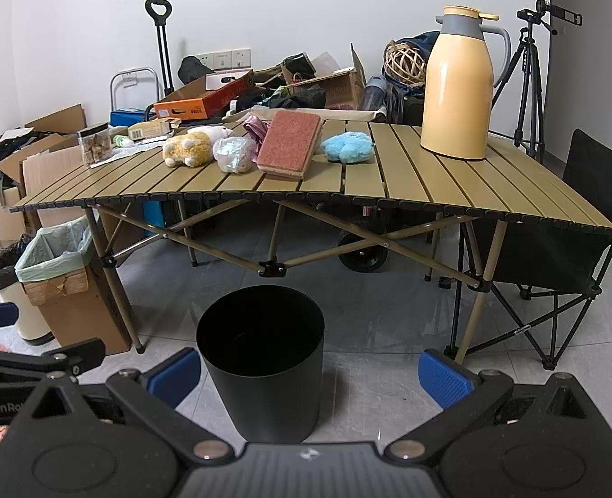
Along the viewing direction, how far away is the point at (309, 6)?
The camera is 114.5 cm from the point at (309, 6).

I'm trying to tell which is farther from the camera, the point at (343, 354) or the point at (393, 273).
Probably the point at (393, 273).

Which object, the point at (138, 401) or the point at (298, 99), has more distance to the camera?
It would be the point at (298, 99).

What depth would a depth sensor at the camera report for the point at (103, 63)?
That's 129.3 cm.

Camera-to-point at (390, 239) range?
Depth: 54.5 cm.

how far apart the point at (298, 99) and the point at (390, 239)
My estimate is 58.6 cm.

